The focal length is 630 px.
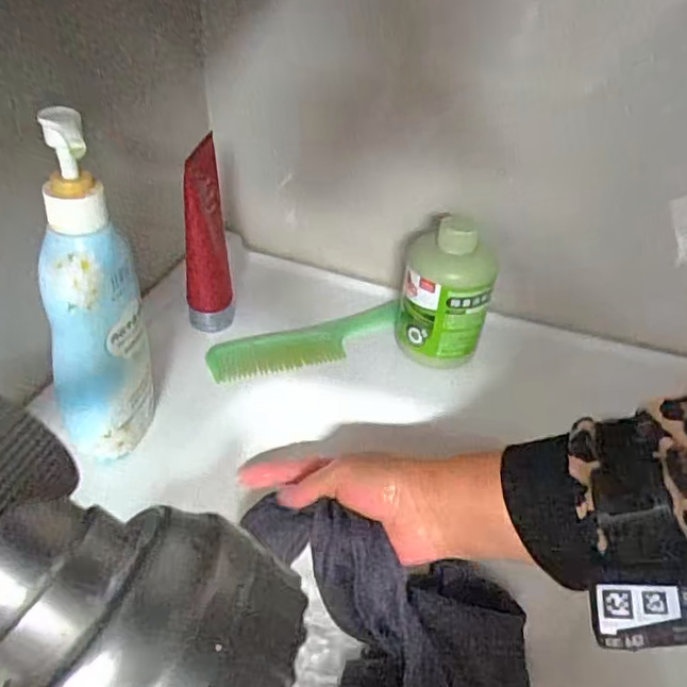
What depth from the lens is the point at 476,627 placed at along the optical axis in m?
0.429

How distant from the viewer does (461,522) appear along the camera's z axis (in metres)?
0.376

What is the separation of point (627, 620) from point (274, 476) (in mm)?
261

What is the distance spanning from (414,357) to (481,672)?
239mm

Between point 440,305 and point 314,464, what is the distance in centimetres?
15.3

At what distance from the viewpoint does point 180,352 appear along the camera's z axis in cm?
56.3

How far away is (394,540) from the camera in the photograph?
40.1cm

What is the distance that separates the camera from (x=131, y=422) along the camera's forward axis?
1.366 ft

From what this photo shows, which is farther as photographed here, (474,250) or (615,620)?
(474,250)

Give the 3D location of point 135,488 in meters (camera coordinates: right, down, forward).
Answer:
(-0.140, 0.098, 0.418)

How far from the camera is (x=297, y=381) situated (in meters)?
0.512

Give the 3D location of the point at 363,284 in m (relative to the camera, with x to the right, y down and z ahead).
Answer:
(0.019, -0.057, 0.614)

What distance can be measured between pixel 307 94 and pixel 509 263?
0.766 ft

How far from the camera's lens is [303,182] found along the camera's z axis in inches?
22.69

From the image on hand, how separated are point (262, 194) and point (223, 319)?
0.129 meters

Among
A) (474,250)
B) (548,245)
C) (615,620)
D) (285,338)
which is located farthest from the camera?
(548,245)

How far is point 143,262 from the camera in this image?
0.530m

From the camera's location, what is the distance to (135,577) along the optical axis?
0.096 metres

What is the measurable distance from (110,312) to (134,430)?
99 mm

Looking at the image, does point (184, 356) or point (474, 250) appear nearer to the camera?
point (474, 250)

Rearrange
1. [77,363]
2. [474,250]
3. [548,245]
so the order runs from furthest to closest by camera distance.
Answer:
[548,245] → [474,250] → [77,363]

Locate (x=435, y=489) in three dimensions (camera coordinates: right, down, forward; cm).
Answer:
(5.7, 9.1, 38.8)

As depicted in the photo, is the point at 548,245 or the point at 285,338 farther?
the point at 548,245
